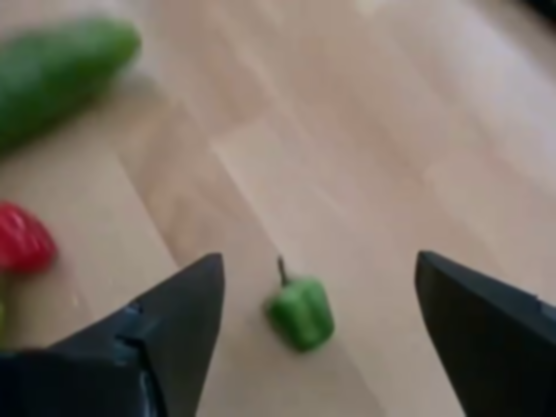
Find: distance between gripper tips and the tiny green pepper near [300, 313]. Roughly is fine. Approximately 7 cm.
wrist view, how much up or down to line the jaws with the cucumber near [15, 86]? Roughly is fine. 5 cm up.
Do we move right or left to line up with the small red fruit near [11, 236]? Left.
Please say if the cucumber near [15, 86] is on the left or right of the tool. Left.
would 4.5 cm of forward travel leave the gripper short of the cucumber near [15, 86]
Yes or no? Yes.
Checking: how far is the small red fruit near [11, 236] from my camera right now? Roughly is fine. Approximately 18 cm.
